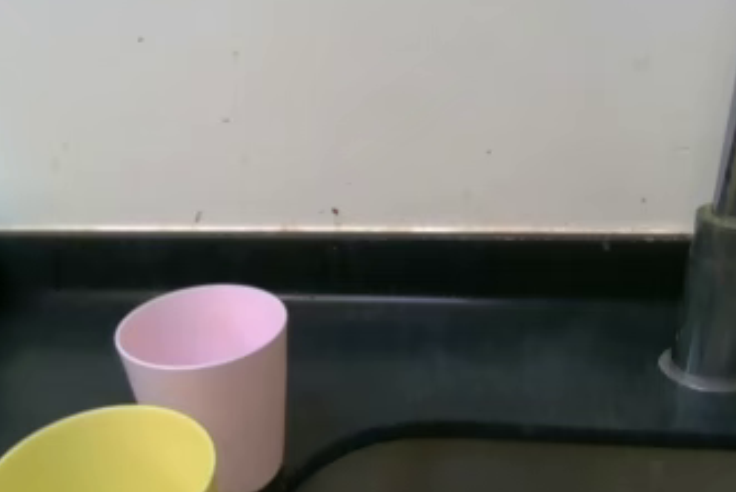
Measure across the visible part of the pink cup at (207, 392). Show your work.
True size: about 6.5 cm
Edge pixels: (134, 392), (285, 392)
Size in the image = 285 - 134 = 151 px
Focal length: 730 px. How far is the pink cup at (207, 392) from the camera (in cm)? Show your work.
Distance from the camera = focal length * true size / size in the image = 730 * 6.5 / 151 = 31.4 cm
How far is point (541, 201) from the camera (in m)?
0.472
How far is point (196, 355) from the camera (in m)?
0.347
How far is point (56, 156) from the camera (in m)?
0.515
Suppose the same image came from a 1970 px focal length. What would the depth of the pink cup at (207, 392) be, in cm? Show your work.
Distance from the camera = focal length * true size / size in the image = 1970 * 6.5 / 151 = 84.8 cm
